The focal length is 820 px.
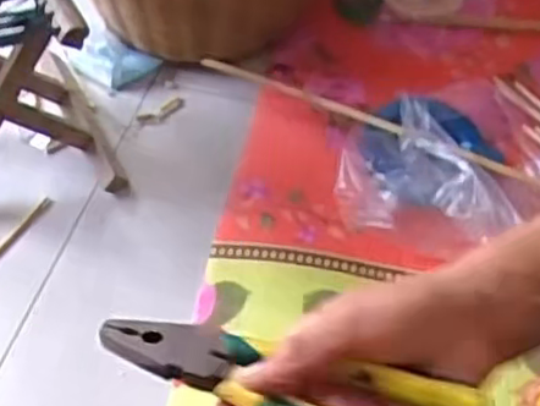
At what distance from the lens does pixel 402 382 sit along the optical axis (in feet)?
1.253

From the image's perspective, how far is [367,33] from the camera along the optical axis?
43.84 inches

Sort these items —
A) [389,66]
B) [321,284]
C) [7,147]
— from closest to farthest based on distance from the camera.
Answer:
[321,284]
[7,147]
[389,66]

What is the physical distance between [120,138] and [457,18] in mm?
622

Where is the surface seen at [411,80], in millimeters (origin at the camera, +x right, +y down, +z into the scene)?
(196, -171, 1132)

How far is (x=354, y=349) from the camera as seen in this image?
0.379 m

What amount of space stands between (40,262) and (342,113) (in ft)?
1.314

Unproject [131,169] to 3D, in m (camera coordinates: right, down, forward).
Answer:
(-0.172, -0.042, 1.013)

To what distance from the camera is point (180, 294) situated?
1.017 m

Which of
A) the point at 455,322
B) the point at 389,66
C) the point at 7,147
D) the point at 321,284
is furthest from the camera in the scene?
the point at 389,66

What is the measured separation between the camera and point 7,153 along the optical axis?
3.306 ft

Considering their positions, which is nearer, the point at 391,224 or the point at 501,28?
the point at 391,224

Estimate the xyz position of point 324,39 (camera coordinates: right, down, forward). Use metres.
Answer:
(0.073, -0.220, 1.097)

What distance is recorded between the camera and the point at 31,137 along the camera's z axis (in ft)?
3.238

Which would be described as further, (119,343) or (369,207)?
(369,207)

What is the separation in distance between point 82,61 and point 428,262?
50.5 centimetres

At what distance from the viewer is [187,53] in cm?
106.5

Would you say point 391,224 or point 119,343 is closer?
point 119,343

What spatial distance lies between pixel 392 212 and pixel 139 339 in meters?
0.549

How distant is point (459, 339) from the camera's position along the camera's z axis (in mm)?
386

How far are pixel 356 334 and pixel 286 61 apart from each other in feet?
2.488

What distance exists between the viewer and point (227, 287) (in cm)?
89.1

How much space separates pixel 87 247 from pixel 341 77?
40.5 cm
